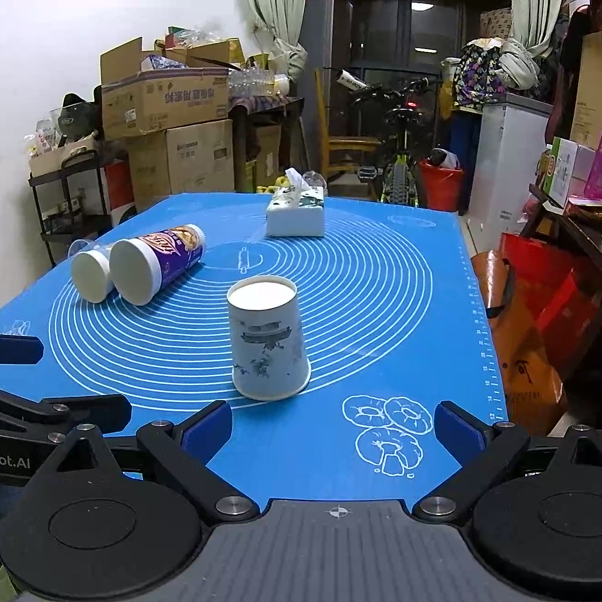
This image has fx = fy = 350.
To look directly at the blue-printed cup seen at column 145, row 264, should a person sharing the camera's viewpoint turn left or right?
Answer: left
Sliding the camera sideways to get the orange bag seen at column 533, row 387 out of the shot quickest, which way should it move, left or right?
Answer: left
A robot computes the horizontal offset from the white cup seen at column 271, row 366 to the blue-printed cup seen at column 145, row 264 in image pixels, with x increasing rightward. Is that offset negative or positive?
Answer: negative
